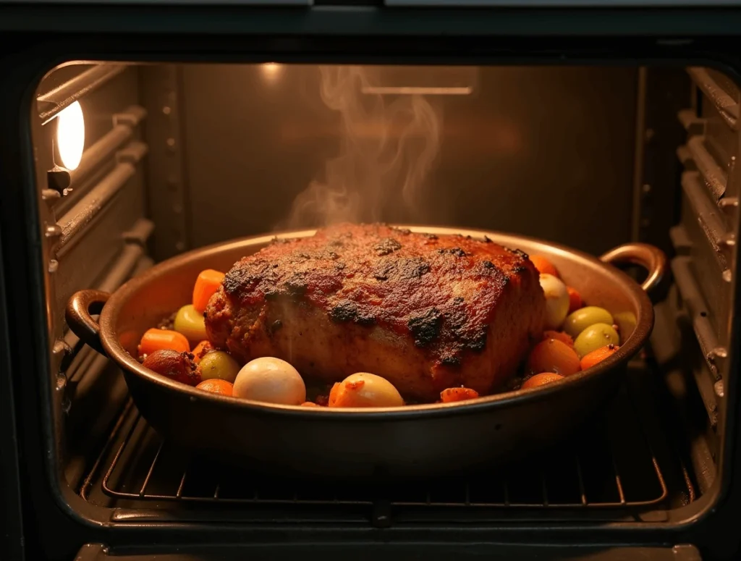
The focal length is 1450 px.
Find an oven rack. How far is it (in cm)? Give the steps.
Pixel: (524, 486)
Edge pixels: (85, 481), (684, 472)
Size in the image = sqrt((684 - 85)^2 + (481 - 472)^2) = 599 px
Real size: about 39.8 cm
Distance from the camera = focal length * real size / size in the image = 1450 * 39.8 / 599 = 96.3 cm
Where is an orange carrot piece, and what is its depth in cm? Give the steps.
Pixel: (163, 342)
Edge pixels: (140, 342), (187, 342)
Size in the image = 187 - 140 = 47 px
Real size: about 3.5 cm
Distance from the camera = focal length * real size / size in the image = 1450 * 3.5 / 47 = 108.0 cm
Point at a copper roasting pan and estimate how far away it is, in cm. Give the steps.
Pixel: (378, 426)
Edge pixels: (85, 342), (622, 373)
Size in the image = sqrt((622 - 85)^2 + (373 - 342)^2) = 538 px
Real size: about 33.8 cm
Distance from the camera = focal length * real size / size in the image = 1450 * 33.8 / 538 = 91.1 cm
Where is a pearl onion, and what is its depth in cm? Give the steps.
Pixel: (270, 382)
Edge pixels: (236, 376), (305, 388)
Size in the image = sqrt((305 - 236)^2 + (388 - 376)^2) = 70 px
Real size: about 4.6 cm
Distance from the camera = focal length * real size / size in the image = 1450 * 4.6 / 70 = 95.3 cm
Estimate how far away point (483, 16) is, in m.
0.818
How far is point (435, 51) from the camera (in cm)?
84.3
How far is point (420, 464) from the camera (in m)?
0.904
